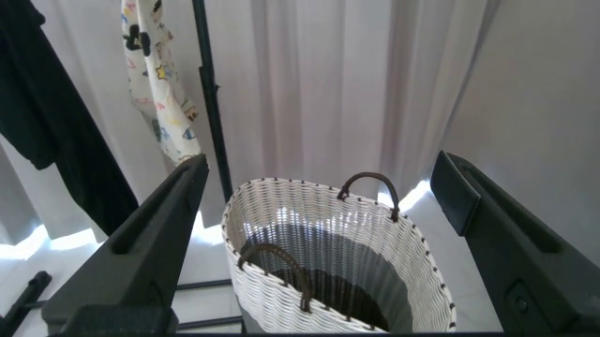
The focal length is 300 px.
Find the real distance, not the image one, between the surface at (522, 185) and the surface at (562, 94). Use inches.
~11.9in
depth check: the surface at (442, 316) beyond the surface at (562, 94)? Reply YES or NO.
NO
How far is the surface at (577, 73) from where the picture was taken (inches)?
It's roughly 32.4in from the lens.
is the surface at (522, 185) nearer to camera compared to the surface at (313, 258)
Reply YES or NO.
NO
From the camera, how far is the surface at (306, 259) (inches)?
32.9in from the camera.
